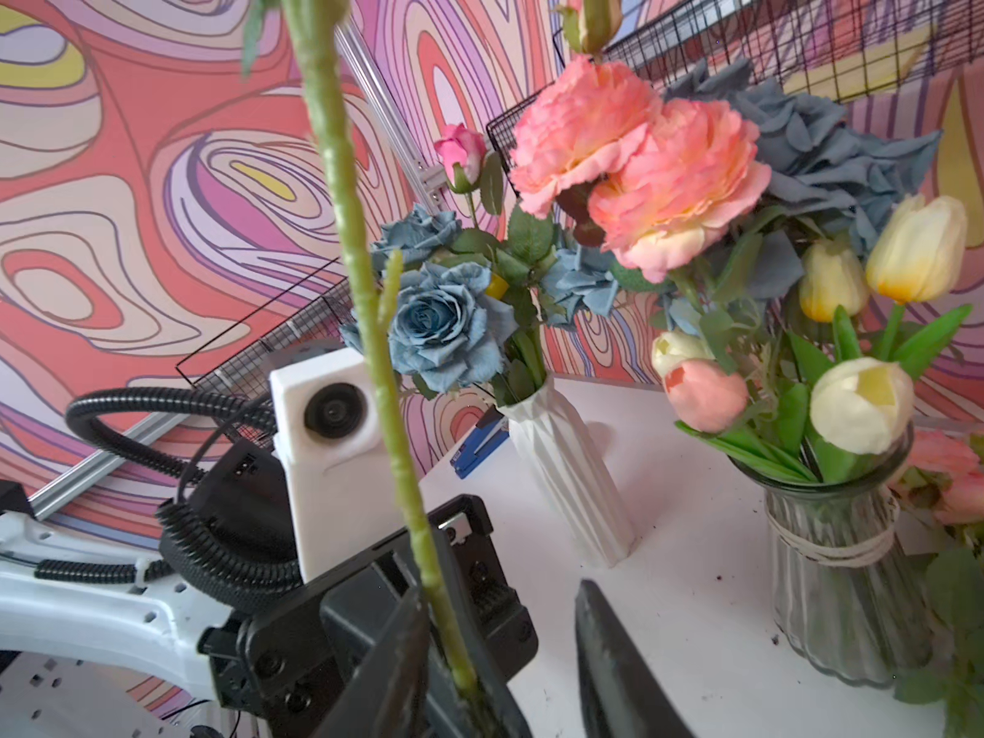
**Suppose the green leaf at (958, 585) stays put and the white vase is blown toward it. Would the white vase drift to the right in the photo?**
Yes

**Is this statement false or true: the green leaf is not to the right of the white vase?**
False

